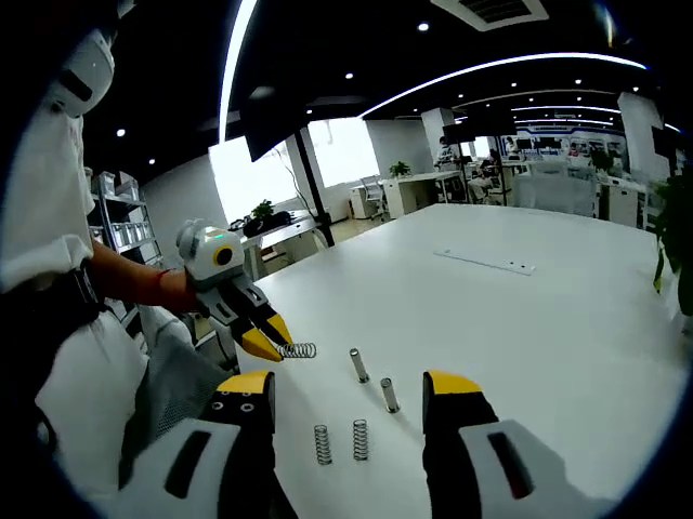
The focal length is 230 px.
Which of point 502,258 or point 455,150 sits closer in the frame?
point 502,258

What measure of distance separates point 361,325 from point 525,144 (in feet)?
23.703

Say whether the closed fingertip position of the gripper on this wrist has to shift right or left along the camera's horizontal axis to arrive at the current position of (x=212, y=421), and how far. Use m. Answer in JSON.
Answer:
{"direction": "left", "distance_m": 0.054}

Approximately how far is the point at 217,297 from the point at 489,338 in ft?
1.261

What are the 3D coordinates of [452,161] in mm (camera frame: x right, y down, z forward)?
(1885, -1981, 3614)

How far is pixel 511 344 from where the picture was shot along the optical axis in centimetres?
26.1

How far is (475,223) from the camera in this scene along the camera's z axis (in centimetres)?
77.2

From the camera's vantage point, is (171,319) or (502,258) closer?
(502,258)

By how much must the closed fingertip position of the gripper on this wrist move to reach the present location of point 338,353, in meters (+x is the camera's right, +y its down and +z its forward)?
(-0.024, 0.081, 0.242)

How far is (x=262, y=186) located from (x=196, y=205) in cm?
141.3

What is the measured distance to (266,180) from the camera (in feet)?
13.675

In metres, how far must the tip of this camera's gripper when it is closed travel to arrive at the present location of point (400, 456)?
0.156

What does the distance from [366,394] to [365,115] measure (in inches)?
236.94

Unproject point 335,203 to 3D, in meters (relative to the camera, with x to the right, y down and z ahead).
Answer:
(-0.349, -1.490, 5.126)

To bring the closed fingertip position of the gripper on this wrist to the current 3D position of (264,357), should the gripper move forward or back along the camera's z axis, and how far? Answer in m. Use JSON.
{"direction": "forward", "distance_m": 0.097}

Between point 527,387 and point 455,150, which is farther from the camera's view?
point 455,150

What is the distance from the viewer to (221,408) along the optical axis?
6.7 centimetres

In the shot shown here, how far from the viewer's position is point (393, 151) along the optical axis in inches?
215.94

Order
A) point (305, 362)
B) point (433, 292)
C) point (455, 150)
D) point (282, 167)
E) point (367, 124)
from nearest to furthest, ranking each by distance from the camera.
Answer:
point (305, 362) < point (433, 292) < point (455, 150) < point (282, 167) < point (367, 124)

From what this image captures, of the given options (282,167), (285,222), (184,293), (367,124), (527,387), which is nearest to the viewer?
(527,387)

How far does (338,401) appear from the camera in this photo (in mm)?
274

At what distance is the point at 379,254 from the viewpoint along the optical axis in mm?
738

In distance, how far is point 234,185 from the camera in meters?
3.892

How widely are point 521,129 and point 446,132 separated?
3986 mm

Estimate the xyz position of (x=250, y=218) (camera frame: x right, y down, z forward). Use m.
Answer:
(-1.585, -0.789, 3.347)

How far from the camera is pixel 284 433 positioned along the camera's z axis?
23.6 cm

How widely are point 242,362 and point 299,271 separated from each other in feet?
1.436
